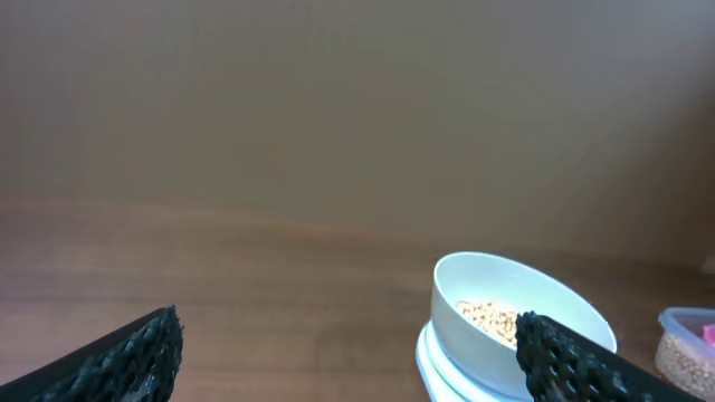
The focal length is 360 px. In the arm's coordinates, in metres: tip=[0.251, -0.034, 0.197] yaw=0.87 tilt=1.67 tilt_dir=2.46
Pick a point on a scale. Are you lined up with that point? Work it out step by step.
Scale: at (442, 383)
Spot straight below the gripper: below the image
Error right in the image ≈ 0.115 m
Error up in the image ≈ 0.173 m
Image right, in the arm's axes = (cos(yaw), sin(yaw)) = (cos(0.87), sin(0.87)) = (0.645, 0.764)
Image up, in the arm's axes = (-sin(yaw), cos(yaw)) = (-0.764, 0.645)
Move = error right × image right + error up × image up = 0.115 × (0.645, 0.764) + 0.173 × (-0.764, 0.645) = (-0.058, 0.199) m
Goal = tip + move = (0.251, -0.034) + (-0.058, 0.199) = (0.193, 0.165) m
Length of the move = √((-0.058)² + 0.199²) = 0.207 m
Lined up (within 0.02 m)? 0.207 ≥ 0.02, so no
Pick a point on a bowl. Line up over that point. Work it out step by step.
Bowl: at (477, 277)
Spot straight below the gripper: below the image
Error right in the image ≈ 0.167 m
Error up in the image ≈ 0.287 m
Image right, in the arm's axes = (cos(yaw), sin(yaw)) = (cos(0.87), sin(0.87)) = (0.645, 0.764)
Image up, in the arm's axes = (-sin(yaw), cos(yaw)) = (-0.764, 0.645)
Move = error right × image right + error up × image up = 0.167 × (0.645, 0.764) + 0.287 × (-0.764, 0.645) = (-0.112, 0.313) m
Goal = tip + move = (0.251, -0.034) + (-0.112, 0.313) = (0.139, 0.279) m
Length of the move = √((-0.112)² + 0.313²) = 0.332 m
Already lined up (within 0.02 m)? 0.332 ≥ 0.02, so no
